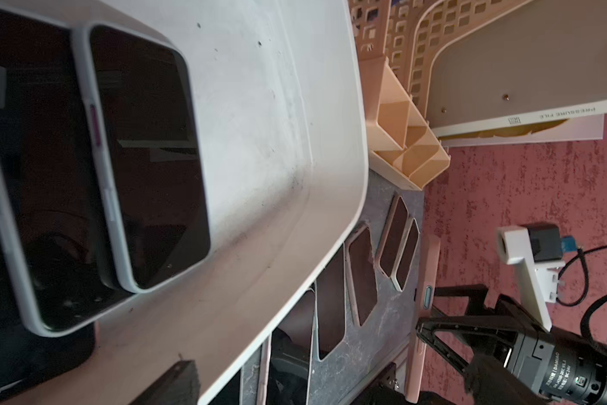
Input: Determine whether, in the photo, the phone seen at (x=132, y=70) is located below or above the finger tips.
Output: In the photo, the phone seen at (x=132, y=70) is above the finger tips.
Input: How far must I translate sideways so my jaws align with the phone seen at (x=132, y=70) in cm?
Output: Probably 12.2cm to the left.
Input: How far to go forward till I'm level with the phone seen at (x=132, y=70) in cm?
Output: That'd be 12.8cm.
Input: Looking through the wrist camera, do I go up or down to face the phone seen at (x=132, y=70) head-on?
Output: Head up to aim at the phone seen at (x=132, y=70).
